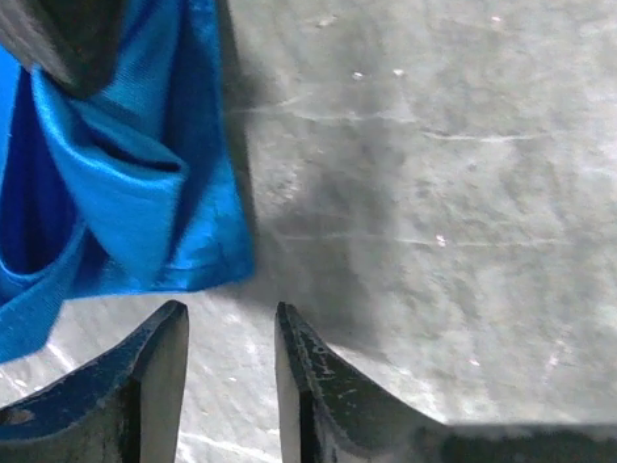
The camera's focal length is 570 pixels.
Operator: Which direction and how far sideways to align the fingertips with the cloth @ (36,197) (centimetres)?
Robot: left: 5.0cm
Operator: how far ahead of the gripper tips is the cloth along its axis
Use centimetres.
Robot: around 2.0cm
